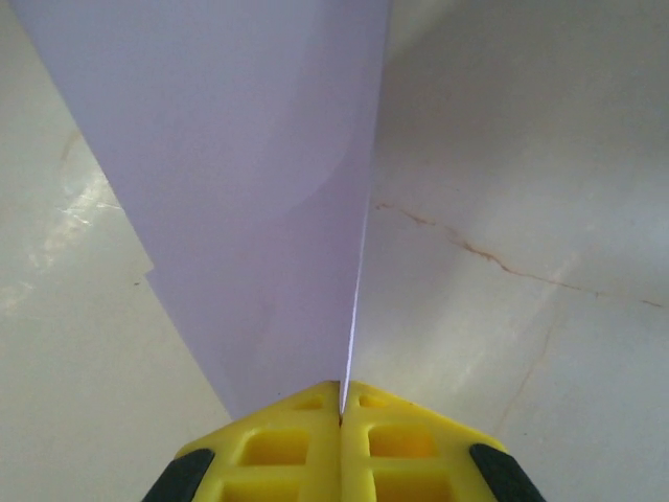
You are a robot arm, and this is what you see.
For the fingers to point straight at the lavender-purple paper plane seen at (251, 178), how much horizontal and vertical travel is needed? Measure in inches. left 0.9 inches; up 1.7 inches
What's the along-axis gap between the gripper tips and the lavender-purple paper plane seen at (251, 178)? Measure in inches. 1.3 inches
